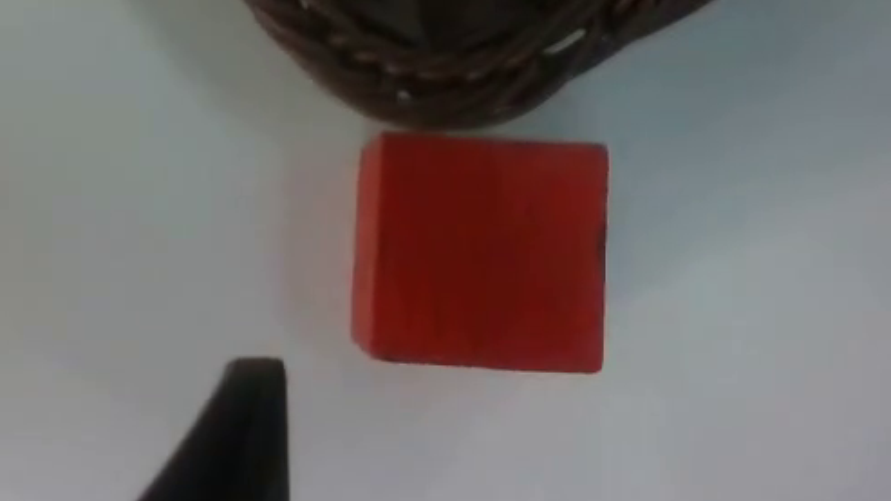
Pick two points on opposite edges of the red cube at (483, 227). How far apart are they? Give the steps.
True size ≈ 4.6 cm
Endpoints: (475, 365), (489, 141)
Apparent size = √((489 - 475)² + (365 - 141)²) = 224 px
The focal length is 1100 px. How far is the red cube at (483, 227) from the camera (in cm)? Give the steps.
Depth = focal length × true size / apparent size = 1100 × 4.6 / 224 = 22.6 cm
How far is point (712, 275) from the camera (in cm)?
28.0
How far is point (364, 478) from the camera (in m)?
0.271
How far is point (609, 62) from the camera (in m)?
0.284
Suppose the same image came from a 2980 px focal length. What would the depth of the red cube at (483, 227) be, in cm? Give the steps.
Depth = focal length × true size / apparent size = 2980 × 4.6 / 224 = 61.2 cm
